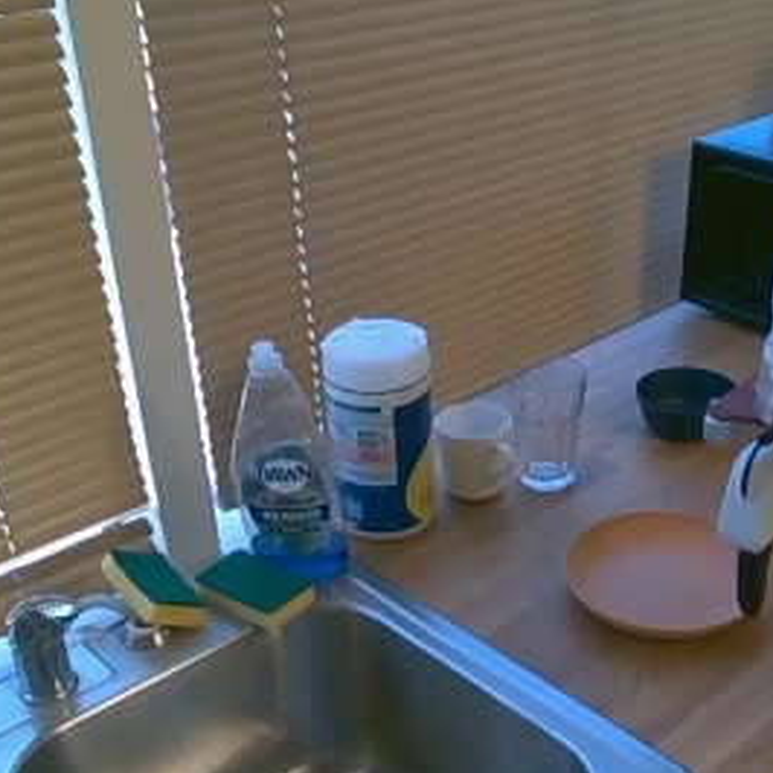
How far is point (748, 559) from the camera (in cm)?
95.3
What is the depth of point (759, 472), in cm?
86.7
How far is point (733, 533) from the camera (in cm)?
89.5
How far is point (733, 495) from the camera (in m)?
0.884
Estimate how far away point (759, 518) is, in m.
0.878
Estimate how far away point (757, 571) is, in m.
0.954
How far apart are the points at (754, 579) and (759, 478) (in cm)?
12.9
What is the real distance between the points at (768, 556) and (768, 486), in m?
0.102
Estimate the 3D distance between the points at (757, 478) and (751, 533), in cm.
4.5
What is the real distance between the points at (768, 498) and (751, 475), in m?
0.023
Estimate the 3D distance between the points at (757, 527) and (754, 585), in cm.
10.1
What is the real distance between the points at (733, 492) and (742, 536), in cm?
3.5
